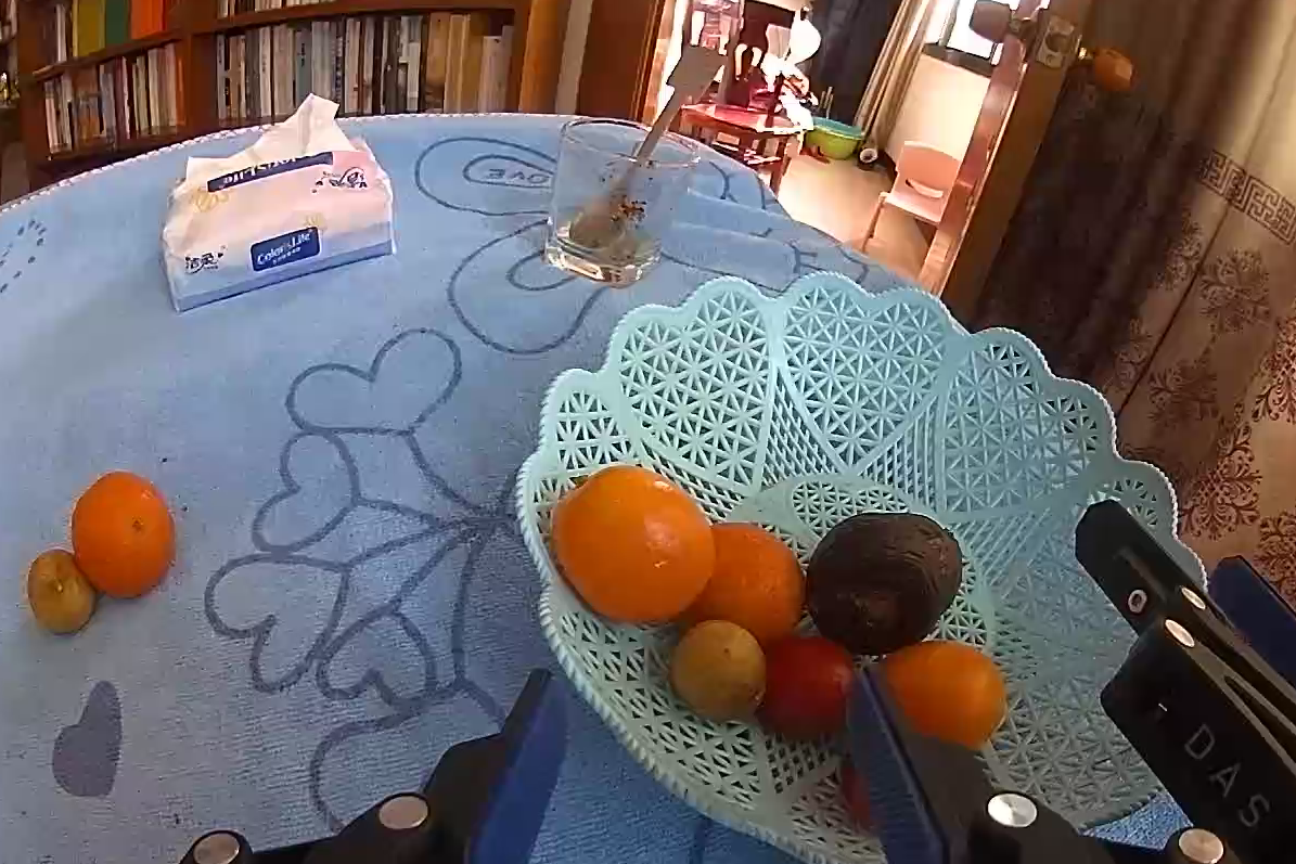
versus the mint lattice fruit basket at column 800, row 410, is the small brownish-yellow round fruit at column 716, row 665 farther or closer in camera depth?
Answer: Closer
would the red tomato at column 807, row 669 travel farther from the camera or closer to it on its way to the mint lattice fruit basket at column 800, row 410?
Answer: Farther
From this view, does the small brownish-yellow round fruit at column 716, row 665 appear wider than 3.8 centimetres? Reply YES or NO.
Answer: NO
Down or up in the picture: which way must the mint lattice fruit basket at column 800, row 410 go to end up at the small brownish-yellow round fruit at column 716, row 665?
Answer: Down
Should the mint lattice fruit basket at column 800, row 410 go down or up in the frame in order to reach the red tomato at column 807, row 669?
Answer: Down
